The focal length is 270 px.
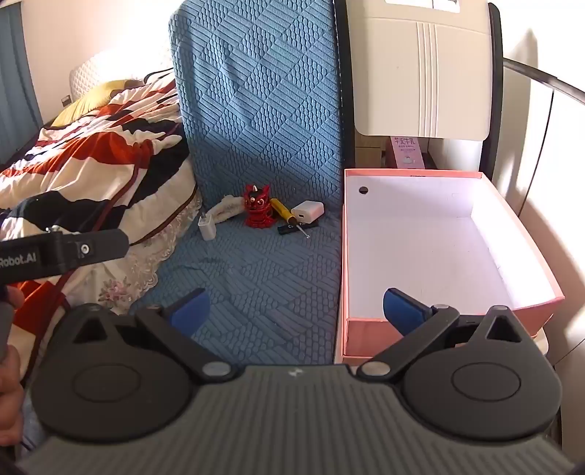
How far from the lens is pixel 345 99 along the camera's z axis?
463mm

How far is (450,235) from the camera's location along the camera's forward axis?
19.75 inches

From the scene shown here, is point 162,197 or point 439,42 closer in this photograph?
point 439,42

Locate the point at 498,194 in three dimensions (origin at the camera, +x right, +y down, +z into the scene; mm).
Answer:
(381, -56, 406)

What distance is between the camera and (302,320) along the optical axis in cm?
40.1

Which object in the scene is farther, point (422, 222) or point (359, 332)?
point (422, 222)

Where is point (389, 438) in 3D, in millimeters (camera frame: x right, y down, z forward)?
(17, 38, 35)

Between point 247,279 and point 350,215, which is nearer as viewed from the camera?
point 247,279

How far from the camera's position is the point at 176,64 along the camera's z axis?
47.9 centimetres

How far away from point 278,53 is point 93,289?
54.5cm

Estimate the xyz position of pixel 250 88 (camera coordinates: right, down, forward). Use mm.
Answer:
(-92, -274, 498)

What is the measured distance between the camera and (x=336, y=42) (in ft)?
1.350

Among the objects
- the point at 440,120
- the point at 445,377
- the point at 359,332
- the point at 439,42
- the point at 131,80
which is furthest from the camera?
the point at 131,80

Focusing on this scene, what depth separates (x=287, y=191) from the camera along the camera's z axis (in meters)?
0.617

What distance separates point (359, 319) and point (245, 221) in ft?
1.330

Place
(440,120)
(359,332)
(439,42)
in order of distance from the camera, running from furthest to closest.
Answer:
(440,120) > (439,42) > (359,332)

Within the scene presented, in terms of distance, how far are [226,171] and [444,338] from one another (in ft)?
1.986

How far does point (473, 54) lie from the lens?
36.7cm

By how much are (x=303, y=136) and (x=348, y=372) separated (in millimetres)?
522

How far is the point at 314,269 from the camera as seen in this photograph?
484 mm

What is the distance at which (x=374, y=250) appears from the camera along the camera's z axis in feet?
1.644

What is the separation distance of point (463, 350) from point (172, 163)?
2.113ft

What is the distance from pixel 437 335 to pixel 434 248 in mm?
474
